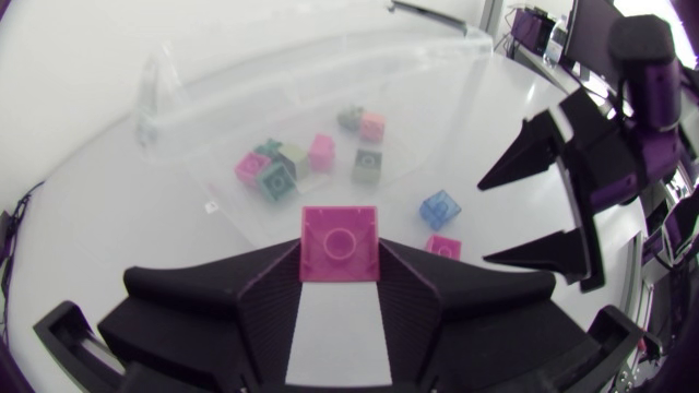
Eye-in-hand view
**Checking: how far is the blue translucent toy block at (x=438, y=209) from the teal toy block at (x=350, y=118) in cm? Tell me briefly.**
Best guess: 14.7 cm.

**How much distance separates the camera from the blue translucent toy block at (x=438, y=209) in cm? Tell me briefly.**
About 23.6 cm.

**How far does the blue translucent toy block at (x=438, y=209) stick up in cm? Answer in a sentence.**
It's 2.1 cm tall.

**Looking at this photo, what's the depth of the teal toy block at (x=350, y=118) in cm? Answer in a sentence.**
Its depth is about 14.7 cm.

